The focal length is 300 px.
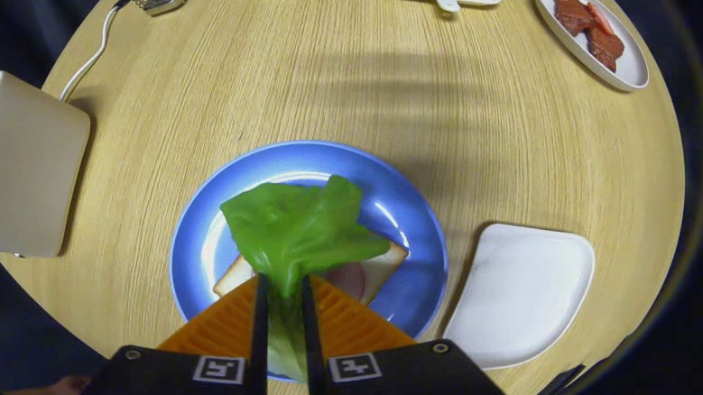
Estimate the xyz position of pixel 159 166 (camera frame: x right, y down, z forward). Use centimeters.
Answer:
(-19.8, -3.3, 25.9)

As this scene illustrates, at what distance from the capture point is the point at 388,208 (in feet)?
0.72

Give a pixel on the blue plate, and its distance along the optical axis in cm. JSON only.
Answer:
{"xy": [409, 231], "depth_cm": 21.5}

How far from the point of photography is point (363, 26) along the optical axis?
0.871 feet

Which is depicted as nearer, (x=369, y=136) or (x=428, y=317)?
(x=428, y=317)

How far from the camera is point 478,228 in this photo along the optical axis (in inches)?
8.98

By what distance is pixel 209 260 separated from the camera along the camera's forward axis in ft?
0.75

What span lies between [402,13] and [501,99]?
15.2cm

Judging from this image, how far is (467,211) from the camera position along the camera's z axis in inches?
9.11

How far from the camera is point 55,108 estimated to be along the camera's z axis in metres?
0.20

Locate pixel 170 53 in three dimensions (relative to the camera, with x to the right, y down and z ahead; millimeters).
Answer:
(-227, -212, 285)

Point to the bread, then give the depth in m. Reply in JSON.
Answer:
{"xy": [237, 273], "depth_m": 0.208}

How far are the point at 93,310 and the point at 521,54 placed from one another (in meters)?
0.60

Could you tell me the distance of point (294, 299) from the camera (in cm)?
13.7

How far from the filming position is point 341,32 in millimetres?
267

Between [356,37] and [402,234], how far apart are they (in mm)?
224

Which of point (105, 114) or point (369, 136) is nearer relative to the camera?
point (369, 136)

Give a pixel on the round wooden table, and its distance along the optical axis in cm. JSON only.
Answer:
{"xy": [328, 68], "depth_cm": 26.2}

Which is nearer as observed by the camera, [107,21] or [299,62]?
[299,62]

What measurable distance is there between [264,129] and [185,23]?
24.8cm
